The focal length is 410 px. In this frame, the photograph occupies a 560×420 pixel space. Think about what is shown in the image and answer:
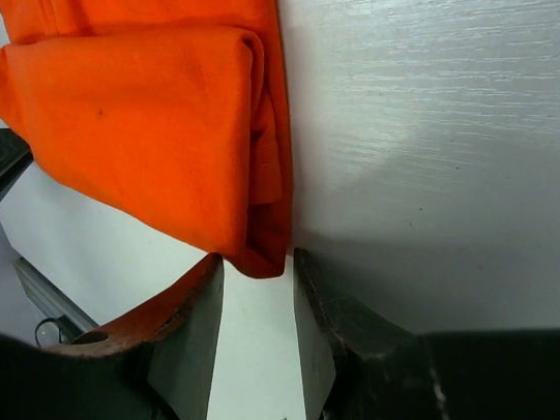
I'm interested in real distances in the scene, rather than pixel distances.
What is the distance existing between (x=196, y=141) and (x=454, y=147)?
0.08 meters

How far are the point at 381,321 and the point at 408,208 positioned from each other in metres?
0.04

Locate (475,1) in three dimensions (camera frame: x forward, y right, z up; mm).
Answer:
(79, 38, 41)

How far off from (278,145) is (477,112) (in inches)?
2.28

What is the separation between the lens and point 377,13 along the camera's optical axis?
0.308ft

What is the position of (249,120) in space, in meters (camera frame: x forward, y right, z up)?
(0.118, -0.009, 0.026)

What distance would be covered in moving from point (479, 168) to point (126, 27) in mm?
136

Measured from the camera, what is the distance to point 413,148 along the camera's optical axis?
0.10m

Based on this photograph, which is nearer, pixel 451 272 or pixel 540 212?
pixel 540 212

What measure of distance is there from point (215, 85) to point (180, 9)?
0.04 meters

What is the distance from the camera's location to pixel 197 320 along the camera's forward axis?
9.6cm

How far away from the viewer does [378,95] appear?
102 millimetres

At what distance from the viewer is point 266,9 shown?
11.0 cm

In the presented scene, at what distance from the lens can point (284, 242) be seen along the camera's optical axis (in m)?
0.14

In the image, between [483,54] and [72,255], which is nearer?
[483,54]

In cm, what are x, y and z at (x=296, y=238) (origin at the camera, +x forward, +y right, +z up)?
(14.5, 0.6, -1.0)

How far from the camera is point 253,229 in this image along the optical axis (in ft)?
0.46

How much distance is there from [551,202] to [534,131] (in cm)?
1.5

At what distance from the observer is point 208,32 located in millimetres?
115

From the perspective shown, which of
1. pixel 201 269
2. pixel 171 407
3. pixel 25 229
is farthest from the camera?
pixel 25 229

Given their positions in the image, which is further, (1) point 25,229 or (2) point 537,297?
(1) point 25,229

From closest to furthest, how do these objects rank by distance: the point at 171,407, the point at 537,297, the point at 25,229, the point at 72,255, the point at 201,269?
the point at 171,407 → the point at 537,297 → the point at 201,269 → the point at 72,255 → the point at 25,229

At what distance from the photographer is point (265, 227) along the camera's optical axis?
0.14m
